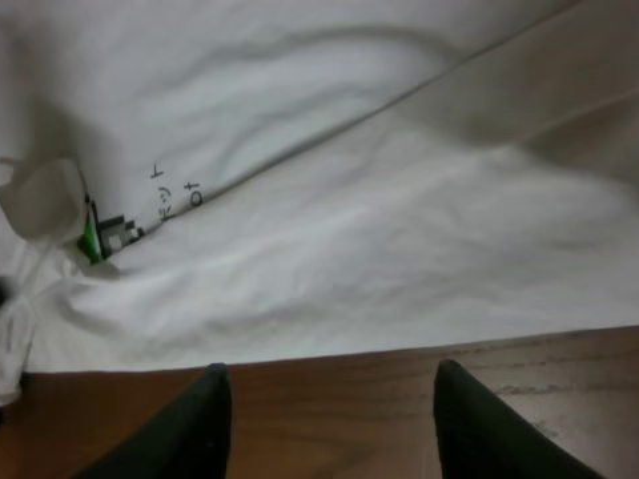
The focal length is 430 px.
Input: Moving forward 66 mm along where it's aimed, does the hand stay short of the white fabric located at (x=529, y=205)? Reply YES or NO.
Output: YES
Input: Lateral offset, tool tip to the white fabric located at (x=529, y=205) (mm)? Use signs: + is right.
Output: +78
